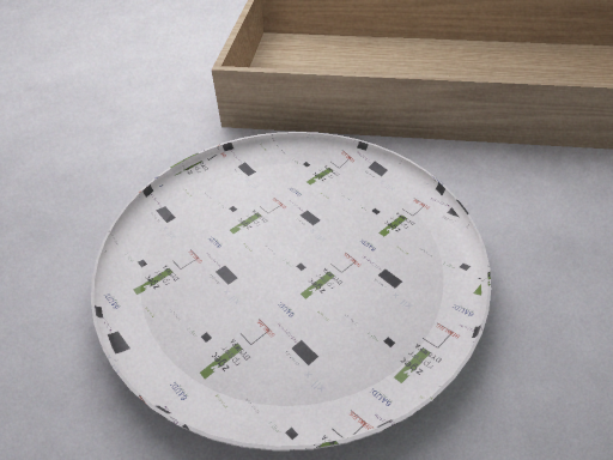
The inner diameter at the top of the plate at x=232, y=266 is 8.6 inches.
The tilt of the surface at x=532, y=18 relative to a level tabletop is 90°.
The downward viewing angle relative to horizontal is 48°.
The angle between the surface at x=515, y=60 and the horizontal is 0°.
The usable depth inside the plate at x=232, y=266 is 0.5 inches.
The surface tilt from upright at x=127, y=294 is 75°.
